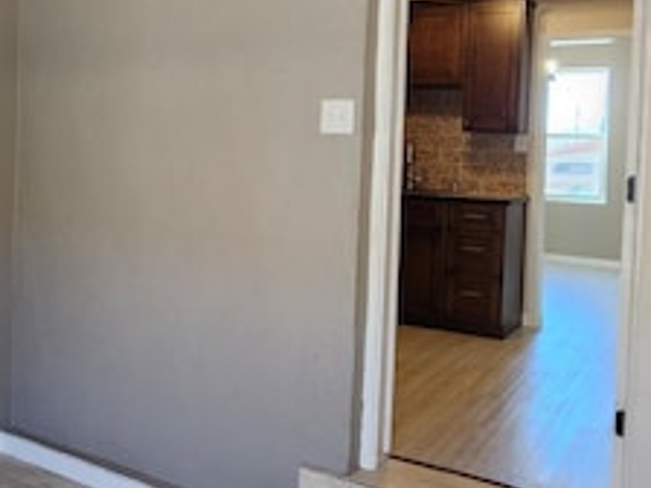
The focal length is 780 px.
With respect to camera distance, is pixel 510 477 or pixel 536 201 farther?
pixel 536 201

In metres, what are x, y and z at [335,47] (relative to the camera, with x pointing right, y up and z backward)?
(0.02, 0.68, -2.66)

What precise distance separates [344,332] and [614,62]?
22.2ft

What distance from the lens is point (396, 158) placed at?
109 inches

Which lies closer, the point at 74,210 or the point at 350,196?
the point at 350,196

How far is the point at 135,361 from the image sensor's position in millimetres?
3169

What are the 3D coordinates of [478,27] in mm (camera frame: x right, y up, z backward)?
(1005, 1507, -5485)

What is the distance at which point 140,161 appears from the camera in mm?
3075

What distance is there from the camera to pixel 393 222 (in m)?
2.82

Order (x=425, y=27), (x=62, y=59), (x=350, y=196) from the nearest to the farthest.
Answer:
(x=350, y=196) < (x=62, y=59) < (x=425, y=27)

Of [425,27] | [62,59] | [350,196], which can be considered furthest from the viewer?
[425,27]

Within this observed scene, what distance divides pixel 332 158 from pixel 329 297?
0.48 meters

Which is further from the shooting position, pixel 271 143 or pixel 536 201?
pixel 536 201

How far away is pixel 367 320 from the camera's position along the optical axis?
280cm

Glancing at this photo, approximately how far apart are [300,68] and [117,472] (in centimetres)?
183

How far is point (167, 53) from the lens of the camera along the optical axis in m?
2.96

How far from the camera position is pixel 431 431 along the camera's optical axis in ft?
11.4

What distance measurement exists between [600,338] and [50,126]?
3.90 meters

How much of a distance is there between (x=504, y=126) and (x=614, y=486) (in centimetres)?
317

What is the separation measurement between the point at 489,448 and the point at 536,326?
8.79 ft

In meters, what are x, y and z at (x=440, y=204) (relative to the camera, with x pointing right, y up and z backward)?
(0.73, 0.29, -5.49)

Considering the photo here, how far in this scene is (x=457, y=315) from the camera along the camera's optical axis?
543 centimetres

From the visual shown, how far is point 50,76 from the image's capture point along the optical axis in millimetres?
3247
